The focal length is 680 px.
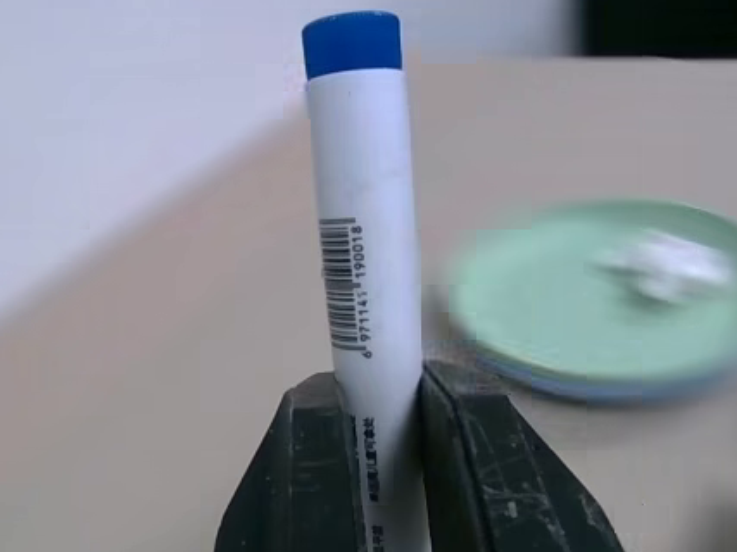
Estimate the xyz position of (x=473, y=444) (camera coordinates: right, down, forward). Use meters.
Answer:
(0.011, 0.018, 0.074)

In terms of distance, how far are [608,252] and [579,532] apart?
1.400ft

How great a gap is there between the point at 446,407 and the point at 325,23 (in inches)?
1.94

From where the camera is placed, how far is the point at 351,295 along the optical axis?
0.090 metres

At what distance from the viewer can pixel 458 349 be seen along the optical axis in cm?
42.4

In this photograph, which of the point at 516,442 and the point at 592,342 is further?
the point at 592,342

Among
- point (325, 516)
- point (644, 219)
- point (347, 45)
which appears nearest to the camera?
point (325, 516)

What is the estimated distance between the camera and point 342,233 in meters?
0.089

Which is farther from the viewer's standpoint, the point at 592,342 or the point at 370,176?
the point at 592,342

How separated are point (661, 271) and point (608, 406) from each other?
11.3 centimetres

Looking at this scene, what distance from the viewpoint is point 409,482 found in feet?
0.301

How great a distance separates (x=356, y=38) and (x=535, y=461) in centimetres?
5.4

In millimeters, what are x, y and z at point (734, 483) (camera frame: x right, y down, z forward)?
(168, 97, 320)

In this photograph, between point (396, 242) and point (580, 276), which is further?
point (580, 276)

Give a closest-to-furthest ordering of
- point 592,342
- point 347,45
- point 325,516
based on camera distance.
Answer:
point 325,516 < point 347,45 < point 592,342

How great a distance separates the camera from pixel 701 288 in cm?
42.0

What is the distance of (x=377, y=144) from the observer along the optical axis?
8.7cm

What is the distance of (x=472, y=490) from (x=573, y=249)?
16.88 inches

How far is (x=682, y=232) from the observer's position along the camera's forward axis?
464 millimetres

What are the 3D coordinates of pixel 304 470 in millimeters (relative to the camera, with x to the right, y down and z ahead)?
(-7, 20, 68)

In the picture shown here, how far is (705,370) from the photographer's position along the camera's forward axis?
14.15 inches

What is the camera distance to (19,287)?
59.4cm

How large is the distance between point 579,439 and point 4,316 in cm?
48.7
